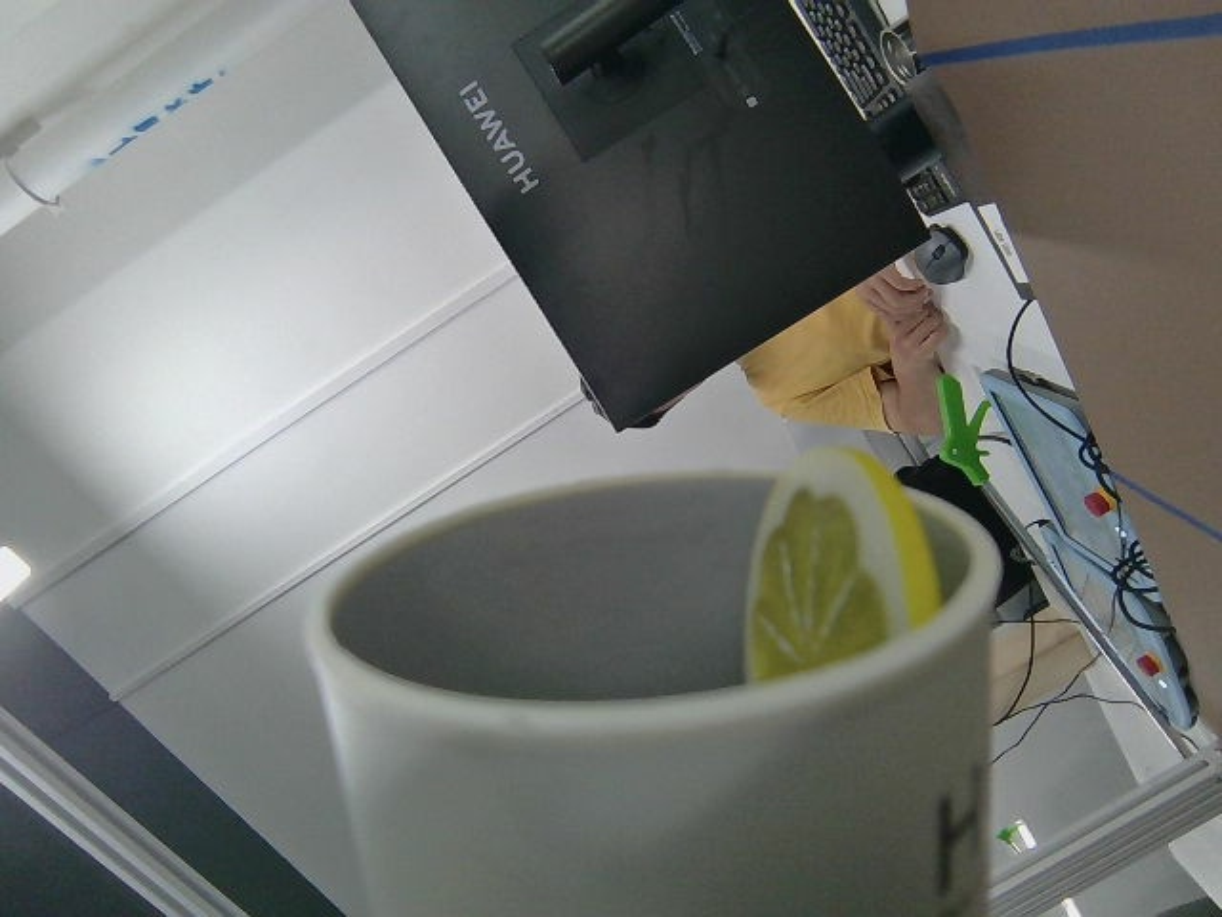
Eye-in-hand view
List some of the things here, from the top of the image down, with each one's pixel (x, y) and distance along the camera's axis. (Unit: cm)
- black keyboard: [865, 94]; 94.0 cm
- black monitor: [674, 188]; 74.8 cm
- black computer mouse: [942, 258]; 108.0 cm
- green clamp: [959, 449]; 127.1 cm
- red emergency stop button: [1098, 503]; 101.7 cm
- lemon slice: [842, 558]; 13.3 cm

